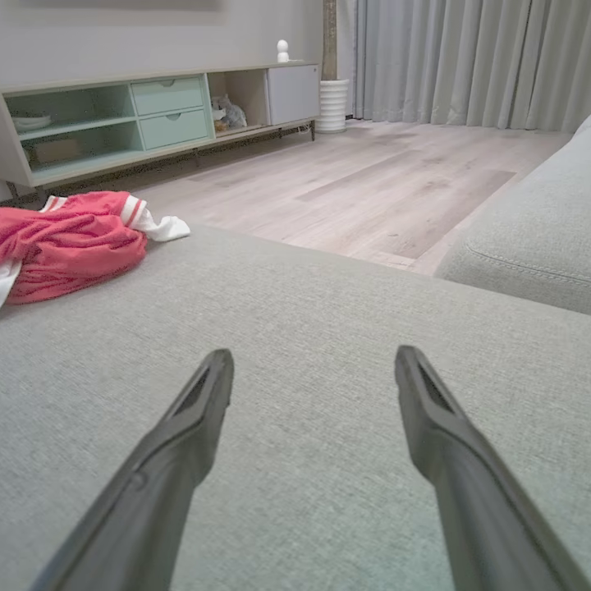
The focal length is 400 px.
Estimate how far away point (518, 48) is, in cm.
282.7
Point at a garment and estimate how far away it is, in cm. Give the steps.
Pixel: (32, 255)
Endpoints: (2, 207), (35, 300)
Span in the image = √((35 − 2)² + (300 − 207)²) = 99 px
Real span ≈ 8.2 cm
Distance from the camera = focal length × real span ÷ span in the image = 400 × 8.2 ÷ 99 = 33.1 cm
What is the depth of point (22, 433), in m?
0.211
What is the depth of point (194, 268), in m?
0.376
